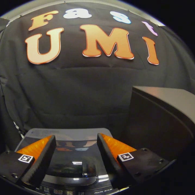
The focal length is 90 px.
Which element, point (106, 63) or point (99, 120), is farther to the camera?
point (99, 120)

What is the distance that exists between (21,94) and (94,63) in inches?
25.87

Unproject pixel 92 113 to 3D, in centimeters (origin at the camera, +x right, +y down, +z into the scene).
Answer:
(-3.4, 13.6, 63.5)

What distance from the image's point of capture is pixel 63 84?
1.768ft

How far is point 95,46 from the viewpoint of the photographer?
18.86 inches

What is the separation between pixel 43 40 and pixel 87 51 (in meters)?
0.356

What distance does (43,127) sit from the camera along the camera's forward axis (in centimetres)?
64.4

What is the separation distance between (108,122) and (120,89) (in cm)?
30.3

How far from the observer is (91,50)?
48.6 cm

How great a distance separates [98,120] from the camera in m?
0.664

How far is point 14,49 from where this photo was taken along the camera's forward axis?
0.361m

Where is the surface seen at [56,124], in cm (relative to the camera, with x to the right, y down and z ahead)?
(-33.3, 26.8, 63.8)

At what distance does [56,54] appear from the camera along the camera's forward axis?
466mm

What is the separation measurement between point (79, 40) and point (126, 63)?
14.50 inches

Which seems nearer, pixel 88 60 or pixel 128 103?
pixel 88 60

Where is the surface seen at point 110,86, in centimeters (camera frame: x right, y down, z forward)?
(9.1, -8.2, 58.5)

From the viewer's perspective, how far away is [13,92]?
484 mm

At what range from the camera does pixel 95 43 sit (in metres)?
0.473

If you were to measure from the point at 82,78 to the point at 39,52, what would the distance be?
39.5 centimetres

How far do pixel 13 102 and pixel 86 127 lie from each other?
70.7cm

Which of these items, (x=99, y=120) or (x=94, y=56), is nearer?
(x=94, y=56)
